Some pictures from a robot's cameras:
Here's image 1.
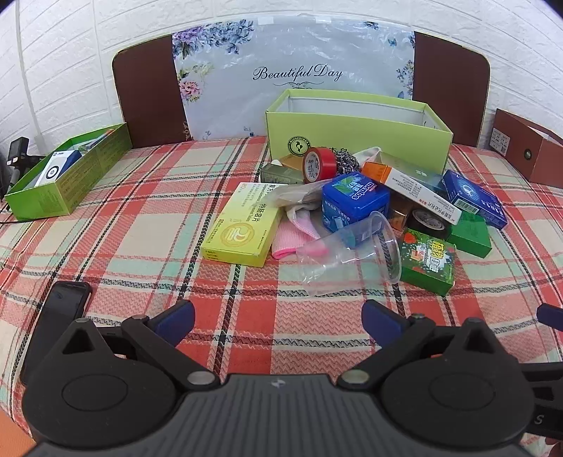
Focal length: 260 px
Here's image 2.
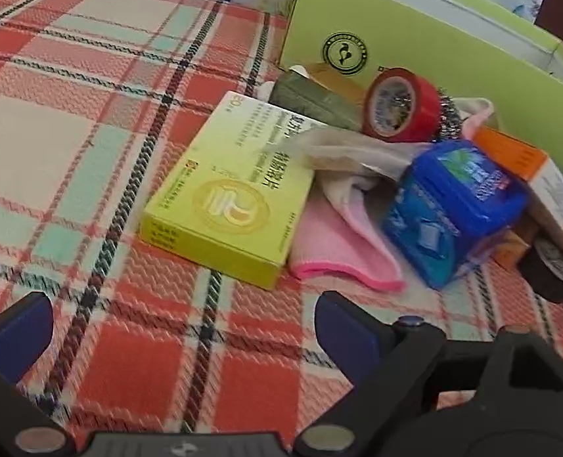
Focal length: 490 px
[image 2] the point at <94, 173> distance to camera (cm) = 23.8
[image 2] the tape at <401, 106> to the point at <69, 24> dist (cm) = 26.0
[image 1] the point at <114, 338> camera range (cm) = 7.9
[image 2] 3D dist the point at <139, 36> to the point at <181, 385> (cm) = 28.2
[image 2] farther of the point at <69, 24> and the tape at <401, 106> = point at <69, 24>
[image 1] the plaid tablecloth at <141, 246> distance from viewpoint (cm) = 29.1
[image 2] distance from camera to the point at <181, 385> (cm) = 17.6
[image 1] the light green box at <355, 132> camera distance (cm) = 33.7
